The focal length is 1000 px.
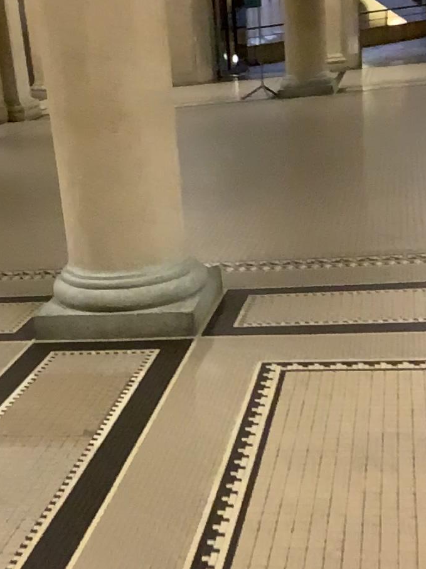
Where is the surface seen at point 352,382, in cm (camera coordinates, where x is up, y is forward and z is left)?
(-34, 352, -49)

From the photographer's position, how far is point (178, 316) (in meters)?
4.29

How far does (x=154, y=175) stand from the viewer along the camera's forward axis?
4.22m

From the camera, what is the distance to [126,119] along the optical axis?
408cm

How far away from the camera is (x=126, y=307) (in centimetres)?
431

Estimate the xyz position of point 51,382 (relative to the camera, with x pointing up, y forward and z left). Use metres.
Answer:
(-0.37, 3.73, 0.61)

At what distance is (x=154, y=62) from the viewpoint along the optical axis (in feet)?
13.4

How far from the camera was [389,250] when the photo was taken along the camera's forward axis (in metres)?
5.06

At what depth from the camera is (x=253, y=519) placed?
8.65ft

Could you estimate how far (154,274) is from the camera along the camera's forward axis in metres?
4.37

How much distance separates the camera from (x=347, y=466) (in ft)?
9.47

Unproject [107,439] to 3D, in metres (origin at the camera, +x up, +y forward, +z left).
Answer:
(-0.50, 3.22, 0.34)
